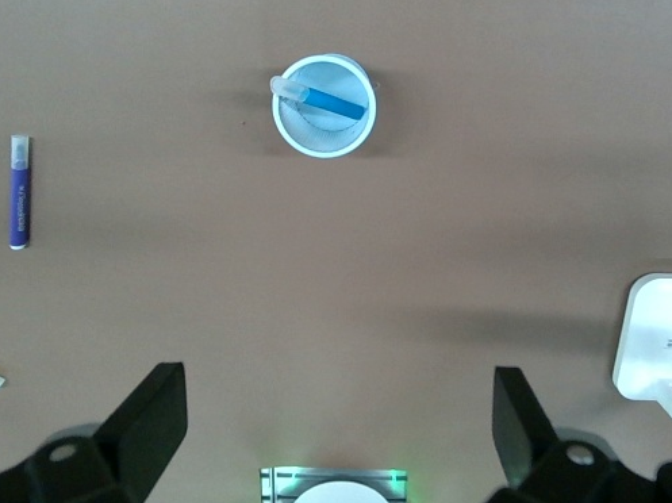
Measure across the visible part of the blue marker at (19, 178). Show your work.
Real span ≈ 13.0 cm
Edges: (19, 135), (19, 249)
Apparent span = 249 - 135 = 114 px
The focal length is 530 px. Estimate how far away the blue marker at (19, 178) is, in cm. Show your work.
Depth = focal length × real span / apparent span = 530 × 13.0 / 114 = 60.4 cm
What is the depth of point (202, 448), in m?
0.680
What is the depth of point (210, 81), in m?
0.545
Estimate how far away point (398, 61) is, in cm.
54.1
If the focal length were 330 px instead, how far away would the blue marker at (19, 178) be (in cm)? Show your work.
Depth = focal length × real span / apparent span = 330 × 13.0 / 114 = 37.6 cm
